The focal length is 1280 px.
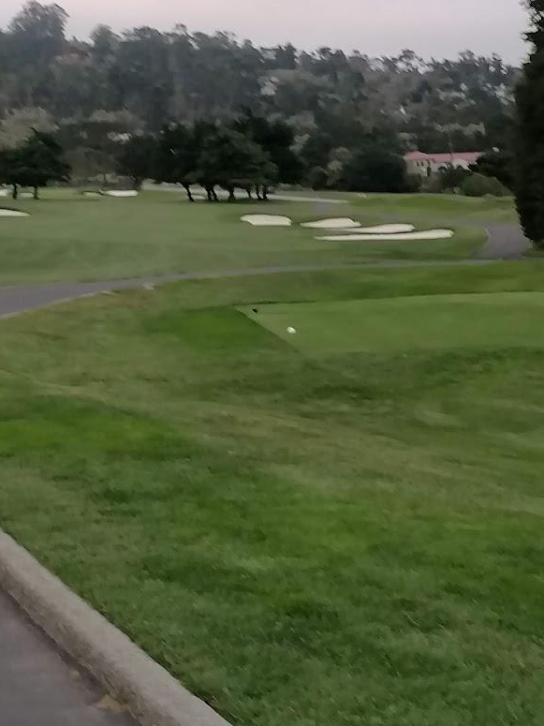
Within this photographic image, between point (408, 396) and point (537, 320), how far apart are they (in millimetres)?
5748

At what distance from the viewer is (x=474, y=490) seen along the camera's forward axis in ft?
33.9

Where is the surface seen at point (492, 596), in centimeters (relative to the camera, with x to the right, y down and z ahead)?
(111, 116, 668)

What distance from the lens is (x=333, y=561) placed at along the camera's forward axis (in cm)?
704

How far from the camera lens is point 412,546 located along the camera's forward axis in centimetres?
745

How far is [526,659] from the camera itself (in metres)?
5.83

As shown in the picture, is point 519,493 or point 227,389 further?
point 227,389

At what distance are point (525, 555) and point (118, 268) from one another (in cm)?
2948

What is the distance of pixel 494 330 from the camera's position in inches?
892

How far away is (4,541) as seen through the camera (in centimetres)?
747

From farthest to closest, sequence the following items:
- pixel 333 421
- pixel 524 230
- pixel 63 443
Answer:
pixel 524 230
pixel 333 421
pixel 63 443

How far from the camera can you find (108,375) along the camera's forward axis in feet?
61.1

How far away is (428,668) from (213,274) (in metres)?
27.5

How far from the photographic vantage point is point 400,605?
6418 millimetres

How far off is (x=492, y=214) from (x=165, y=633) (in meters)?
67.9

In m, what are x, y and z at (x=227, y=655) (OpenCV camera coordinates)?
(-0.20, 1.25, 5.70)

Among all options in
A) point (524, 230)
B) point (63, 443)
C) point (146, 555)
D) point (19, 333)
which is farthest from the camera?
point (524, 230)

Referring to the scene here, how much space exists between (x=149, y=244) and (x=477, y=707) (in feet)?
125

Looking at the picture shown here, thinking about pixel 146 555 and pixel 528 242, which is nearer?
pixel 146 555

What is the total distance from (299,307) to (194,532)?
18.2 meters

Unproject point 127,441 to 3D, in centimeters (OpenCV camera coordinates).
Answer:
(-114, 61, 1016)

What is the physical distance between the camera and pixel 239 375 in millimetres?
18928

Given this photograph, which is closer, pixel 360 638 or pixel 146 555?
pixel 360 638
